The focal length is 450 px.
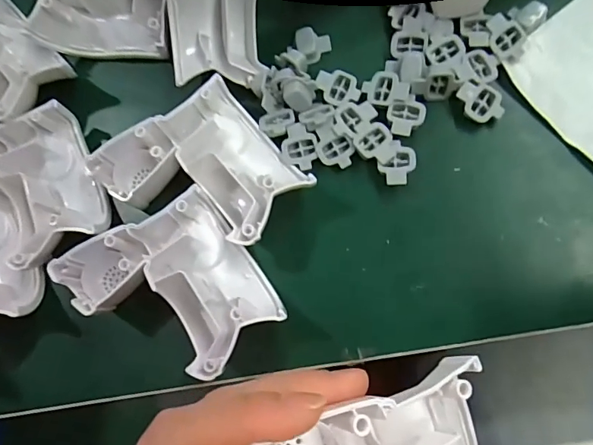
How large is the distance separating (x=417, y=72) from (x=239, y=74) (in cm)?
10.8

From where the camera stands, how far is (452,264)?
25.8cm

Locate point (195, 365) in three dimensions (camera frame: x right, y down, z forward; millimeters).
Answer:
(-51, 73, 228)

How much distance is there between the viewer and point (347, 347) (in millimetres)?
248

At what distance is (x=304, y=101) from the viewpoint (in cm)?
26.8

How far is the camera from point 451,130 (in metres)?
0.263

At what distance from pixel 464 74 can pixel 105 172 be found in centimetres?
21.8

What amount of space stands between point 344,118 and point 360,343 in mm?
130

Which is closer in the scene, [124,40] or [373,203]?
[373,203]

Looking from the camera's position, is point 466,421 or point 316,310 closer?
point 466,421

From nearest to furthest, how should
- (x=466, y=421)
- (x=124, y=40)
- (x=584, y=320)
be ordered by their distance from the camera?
(x=466, y=421), (x=584, y=320), (x=124, y=40)

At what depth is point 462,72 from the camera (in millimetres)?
259

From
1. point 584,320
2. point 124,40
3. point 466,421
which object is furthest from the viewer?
point 124,40

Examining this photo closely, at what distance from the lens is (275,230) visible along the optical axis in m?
0.267

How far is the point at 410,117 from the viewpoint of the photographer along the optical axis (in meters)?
0.261

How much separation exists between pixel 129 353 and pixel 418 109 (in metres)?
0.224

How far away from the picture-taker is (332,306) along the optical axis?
0.831ft

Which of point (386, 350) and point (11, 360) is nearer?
point (386, 350)

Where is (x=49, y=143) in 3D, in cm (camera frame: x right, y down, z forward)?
(-15.4, -5.0, 28.2)

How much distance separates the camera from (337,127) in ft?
0.863

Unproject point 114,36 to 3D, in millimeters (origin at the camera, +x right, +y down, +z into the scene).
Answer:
(-122, -125, 303)

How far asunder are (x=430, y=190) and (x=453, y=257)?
42 millimetres

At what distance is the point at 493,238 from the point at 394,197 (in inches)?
2.42
